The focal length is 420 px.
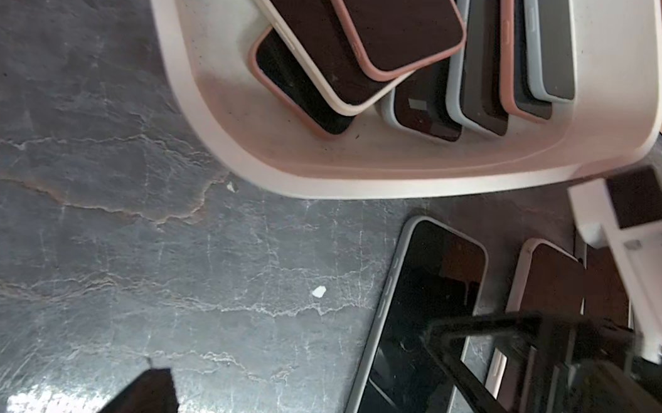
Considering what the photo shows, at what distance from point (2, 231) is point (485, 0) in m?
0.313

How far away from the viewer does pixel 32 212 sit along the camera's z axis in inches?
8.37

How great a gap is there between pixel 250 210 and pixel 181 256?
41 mm

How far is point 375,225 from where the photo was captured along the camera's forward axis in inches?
11.14

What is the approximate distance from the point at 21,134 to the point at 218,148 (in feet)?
0.362

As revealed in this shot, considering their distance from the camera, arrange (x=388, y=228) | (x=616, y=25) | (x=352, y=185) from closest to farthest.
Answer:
1. (x=352, y=185)
2. (x=388, y=228)
3. (x=616, y=25)

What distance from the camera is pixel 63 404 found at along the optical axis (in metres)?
0.222

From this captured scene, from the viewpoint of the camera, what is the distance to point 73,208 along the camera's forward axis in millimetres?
219

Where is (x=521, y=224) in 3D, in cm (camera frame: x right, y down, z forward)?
(15.7, 1.3, 33.5)

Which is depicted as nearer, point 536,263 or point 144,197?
point 144,197

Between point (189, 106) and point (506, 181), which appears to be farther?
point (506, 181)

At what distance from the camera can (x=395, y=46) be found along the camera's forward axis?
9.28 inches

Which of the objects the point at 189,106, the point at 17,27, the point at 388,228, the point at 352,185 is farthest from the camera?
the point at 388,228

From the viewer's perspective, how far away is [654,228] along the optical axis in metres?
0.202

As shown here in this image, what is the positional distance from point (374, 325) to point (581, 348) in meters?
0.127

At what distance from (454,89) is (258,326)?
18.7 cm

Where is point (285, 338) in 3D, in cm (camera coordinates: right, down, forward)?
(-2.4, 7.0, 26.2)

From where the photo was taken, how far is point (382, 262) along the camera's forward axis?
0.286 meters

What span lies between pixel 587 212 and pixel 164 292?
0.230 meters

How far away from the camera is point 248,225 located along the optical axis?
0.250m

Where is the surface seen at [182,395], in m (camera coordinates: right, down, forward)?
(-0.074, 0.089, 0.241)

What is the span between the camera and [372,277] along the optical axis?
0.284 m
